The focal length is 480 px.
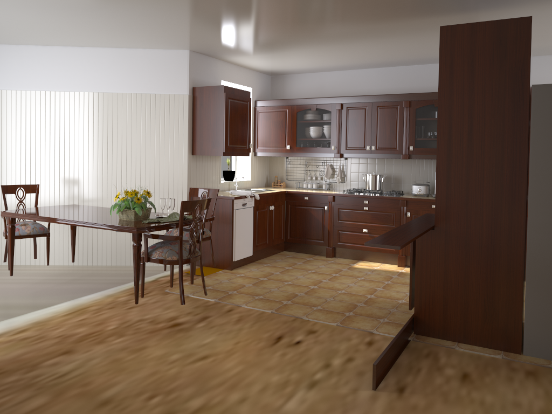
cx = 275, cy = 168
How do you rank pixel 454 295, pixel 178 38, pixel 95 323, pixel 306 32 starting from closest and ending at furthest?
pixel 454 295
pixel 95 323
pixel 306 32
pixel 178 38

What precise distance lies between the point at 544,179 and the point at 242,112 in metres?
3.36

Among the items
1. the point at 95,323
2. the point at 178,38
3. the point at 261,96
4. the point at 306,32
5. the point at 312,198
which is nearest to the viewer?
the point at 95,323

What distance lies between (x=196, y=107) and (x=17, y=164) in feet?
6.83

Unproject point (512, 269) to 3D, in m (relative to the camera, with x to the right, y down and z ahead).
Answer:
(1.55, 0.66, 3.12)

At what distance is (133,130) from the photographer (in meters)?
5.37

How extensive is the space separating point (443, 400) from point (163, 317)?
7.02 feet

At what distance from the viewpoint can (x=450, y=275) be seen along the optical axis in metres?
3.30

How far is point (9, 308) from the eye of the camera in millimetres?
3859

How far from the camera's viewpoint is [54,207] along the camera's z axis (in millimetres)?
4356

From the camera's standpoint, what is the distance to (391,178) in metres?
6.20

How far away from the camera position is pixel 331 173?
6.60m

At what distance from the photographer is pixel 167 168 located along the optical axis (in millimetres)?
5400

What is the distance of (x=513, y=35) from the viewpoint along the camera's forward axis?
3091 mm

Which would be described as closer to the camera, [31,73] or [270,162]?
[31,73]

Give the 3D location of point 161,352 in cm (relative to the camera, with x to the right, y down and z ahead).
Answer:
(-74, 118, 306)

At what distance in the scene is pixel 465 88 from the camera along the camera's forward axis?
3238 millimetres

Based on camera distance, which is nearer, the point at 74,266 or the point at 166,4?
the point at 166,4

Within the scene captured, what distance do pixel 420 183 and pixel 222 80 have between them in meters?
2.81

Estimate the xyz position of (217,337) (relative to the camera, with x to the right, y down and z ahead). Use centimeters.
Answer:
(-41, 118, 332)

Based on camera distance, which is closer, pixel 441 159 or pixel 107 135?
pixel 441 159

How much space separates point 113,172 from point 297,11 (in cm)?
283

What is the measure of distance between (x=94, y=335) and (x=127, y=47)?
3225 millimetres
